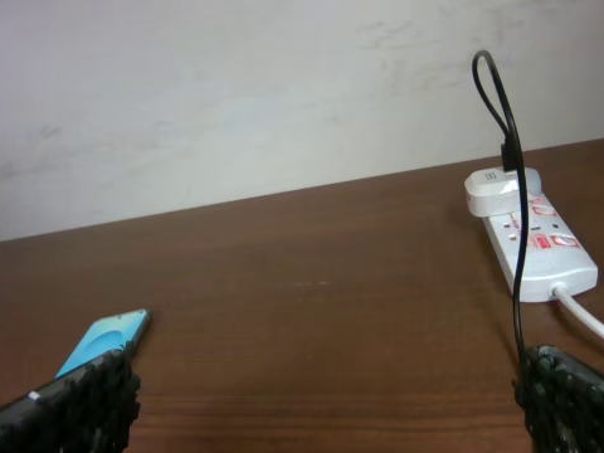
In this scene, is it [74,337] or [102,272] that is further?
[102,272]

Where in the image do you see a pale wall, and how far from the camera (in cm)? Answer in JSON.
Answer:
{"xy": [248, 101], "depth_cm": 59.6}

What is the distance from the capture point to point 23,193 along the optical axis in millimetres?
750

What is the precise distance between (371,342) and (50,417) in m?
0.285

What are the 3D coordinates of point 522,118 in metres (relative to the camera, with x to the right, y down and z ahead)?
(0.305, -0.149, 0.540)

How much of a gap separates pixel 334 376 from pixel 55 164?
62.7 centimetres

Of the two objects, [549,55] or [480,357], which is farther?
[549,55]

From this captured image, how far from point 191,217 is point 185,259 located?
5.37 inches

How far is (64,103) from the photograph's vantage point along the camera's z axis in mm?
649

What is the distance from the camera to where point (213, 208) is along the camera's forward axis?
0.676m

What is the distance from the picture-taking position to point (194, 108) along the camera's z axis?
616mm

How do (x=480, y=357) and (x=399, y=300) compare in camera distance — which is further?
(x=399, y=300)

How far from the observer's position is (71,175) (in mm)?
715

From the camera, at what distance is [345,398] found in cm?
29.2

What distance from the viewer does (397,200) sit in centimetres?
53.4

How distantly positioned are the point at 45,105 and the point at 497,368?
71.4 centimetres

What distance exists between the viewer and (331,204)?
0.574 meters

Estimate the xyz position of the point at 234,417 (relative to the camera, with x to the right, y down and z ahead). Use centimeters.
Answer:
(-4.9, 14.1, 30.6)
